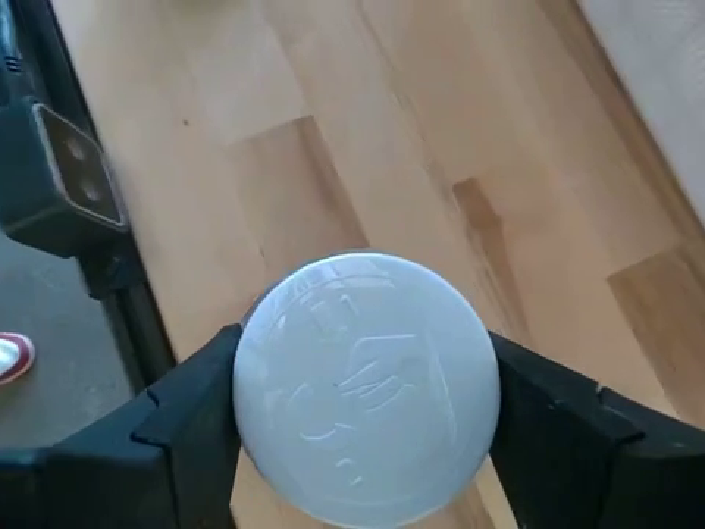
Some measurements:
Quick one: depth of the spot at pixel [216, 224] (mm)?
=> around 202 mm
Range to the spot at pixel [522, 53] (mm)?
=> around 220 mm
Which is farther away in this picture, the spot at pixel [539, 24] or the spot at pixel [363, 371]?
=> the spot at pixel [539, 24]
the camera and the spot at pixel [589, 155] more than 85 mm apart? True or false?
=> true
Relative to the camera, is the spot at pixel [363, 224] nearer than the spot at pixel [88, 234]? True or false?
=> false
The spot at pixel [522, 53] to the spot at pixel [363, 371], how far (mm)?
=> around 191 mm
